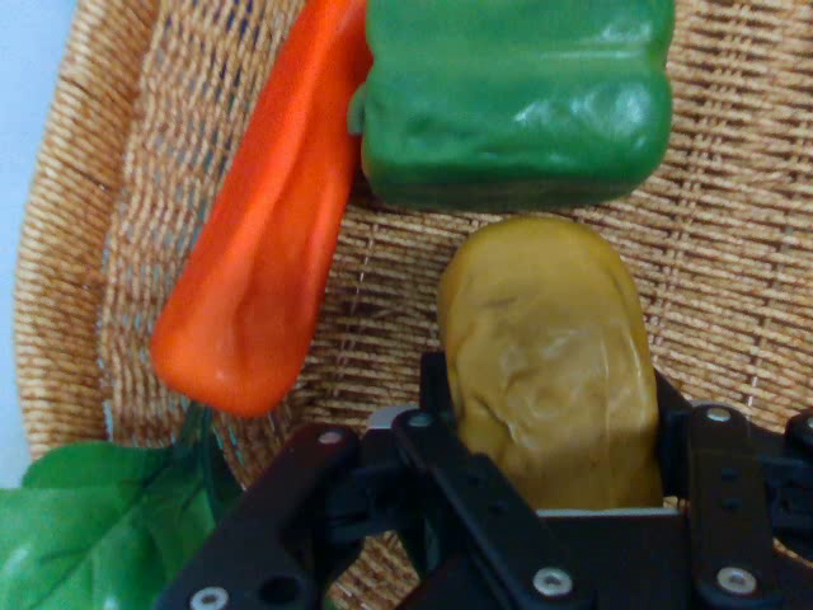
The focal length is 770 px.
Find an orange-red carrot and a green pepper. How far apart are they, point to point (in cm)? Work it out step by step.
Orange-red carrot: at (261, 243), depth ≈ 21.1 cm
Green pepper: at (515, 95), depth ≈ 18.6 cm
Gap in the image plane ≈ 7.4 cm
Depth gap = 21.1 - 18.6 = 2.5 cm
Total distance = √(gap in the image plane² + depth gap²) = √(7.4² + 2.5²) = 7.8 cm
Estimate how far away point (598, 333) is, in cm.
16.3
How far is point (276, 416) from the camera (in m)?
0.25
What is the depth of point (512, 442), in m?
0.16
